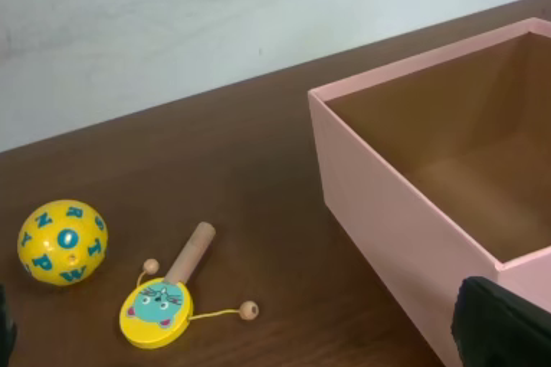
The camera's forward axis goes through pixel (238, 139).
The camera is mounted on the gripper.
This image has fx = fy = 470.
State the position of the one-eyed yellow ball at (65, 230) relative to the fingertips of the gripper as x, y, z values in cm, with the camera axes being x right, y down, z forward.

[-12.1, 3.1, 23.6]

Express the wooden handle's location in a fingertip-centered frame whose axes match the camera (x right, y down, z forward). Units: cm.

[-3.0, 4.6, 25.4]

